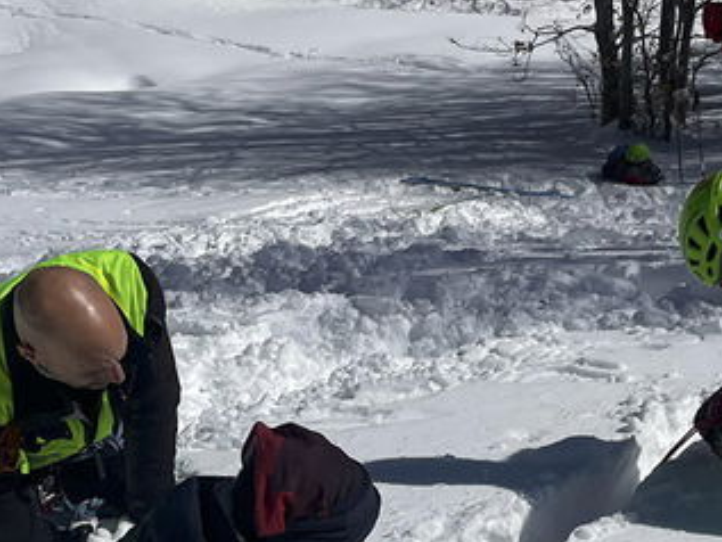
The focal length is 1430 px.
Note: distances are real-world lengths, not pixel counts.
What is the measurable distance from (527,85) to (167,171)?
519 cm

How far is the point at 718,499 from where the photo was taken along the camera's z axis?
4077 millimetres

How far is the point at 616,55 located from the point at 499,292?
5977mm

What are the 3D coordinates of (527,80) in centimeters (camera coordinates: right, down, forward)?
(179, -206, 1541)

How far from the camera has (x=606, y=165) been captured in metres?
10.8

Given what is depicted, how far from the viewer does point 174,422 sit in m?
4.26

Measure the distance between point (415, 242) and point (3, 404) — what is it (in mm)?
4504

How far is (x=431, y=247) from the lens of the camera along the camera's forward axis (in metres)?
8.14

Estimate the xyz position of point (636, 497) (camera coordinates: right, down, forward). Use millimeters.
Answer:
(810, 670, 4149)

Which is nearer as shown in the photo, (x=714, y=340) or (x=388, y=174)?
(x=714, y=340)

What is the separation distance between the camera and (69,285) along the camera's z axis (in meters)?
3.78

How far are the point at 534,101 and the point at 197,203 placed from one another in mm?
5270

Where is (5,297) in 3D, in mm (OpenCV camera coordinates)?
(-932, 71, 3960)

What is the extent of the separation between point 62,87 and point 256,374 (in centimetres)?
1066

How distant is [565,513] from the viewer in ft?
14.5

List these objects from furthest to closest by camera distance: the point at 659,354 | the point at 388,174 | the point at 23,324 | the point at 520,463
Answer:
the point at 388,174, the point at 659,354, the point at 520,463, the point at 23,324

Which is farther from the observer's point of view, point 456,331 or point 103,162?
point 103,162

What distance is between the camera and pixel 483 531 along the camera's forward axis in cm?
417

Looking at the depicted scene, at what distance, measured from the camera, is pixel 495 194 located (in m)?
10.3

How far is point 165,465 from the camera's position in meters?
4.30

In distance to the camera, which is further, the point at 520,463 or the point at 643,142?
the point at 643,142

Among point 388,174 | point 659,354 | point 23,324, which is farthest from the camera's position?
point 388,174

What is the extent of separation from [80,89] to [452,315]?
33.1 ft
